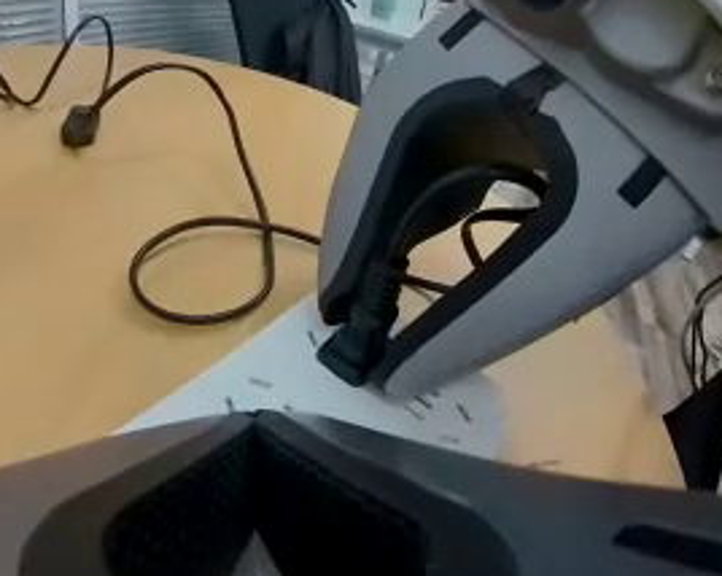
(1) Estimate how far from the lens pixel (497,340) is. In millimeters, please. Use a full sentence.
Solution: The camera sees pixel (497,340) at a depth of 112 mm.
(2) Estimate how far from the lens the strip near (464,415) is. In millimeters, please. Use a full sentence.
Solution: The strip near (464,415) is at a depth of 157 mm.
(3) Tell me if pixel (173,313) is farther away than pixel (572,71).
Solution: Yep.
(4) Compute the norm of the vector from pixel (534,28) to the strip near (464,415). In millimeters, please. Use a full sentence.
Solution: Measured in 3D, the distance from pixel (534,28) to the strip near (464,415) is 129 mm.
